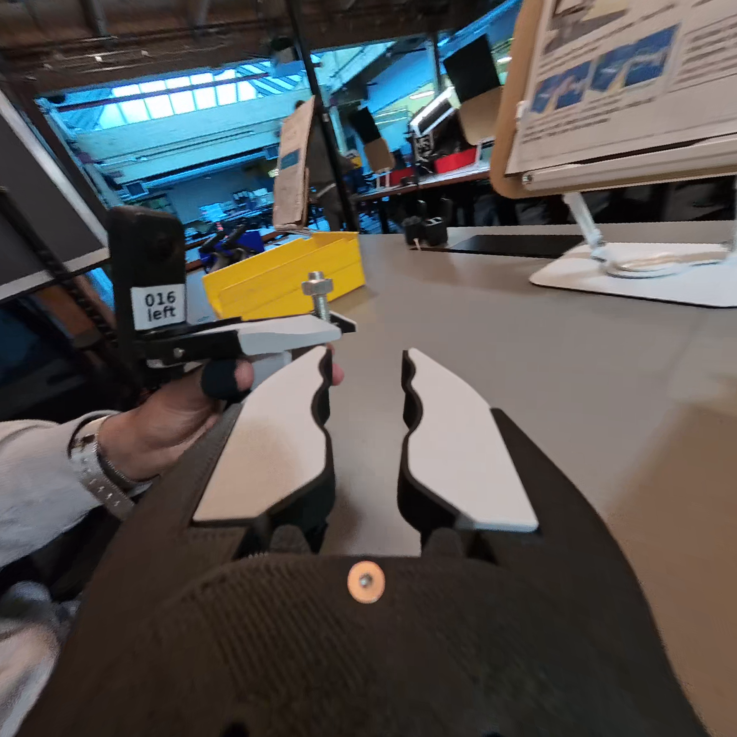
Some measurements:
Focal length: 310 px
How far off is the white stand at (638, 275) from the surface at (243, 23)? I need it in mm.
My estimate is 6893 mm.

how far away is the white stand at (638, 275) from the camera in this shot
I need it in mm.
I'd say 375 mm.

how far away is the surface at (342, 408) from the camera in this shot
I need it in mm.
About 330 mm.

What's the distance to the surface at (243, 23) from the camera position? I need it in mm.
4582 mm or so.

